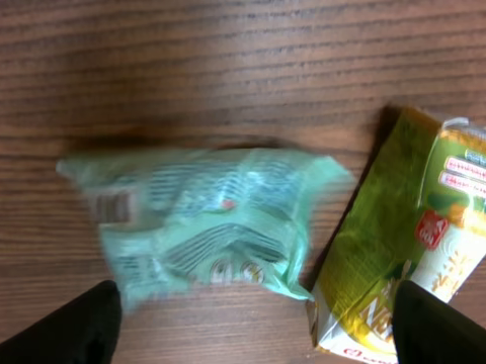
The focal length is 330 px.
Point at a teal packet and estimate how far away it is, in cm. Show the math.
Location: (201, 211)
Opposite edges: (203, 149), (211, 284)
Span in the image = sqrt((211 - 203)^2 + (284 - 149)^2) = 135 px
Real span ≈ 6.1 cm
Distance = focal length * real span / span in the image = 330 * 6.1 / 135 = 14.9 cm
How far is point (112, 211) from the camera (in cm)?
13.4
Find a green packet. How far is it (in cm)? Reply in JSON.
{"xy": [456, 178], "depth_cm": 12.4}
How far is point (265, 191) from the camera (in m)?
0.140
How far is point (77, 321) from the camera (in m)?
0.075
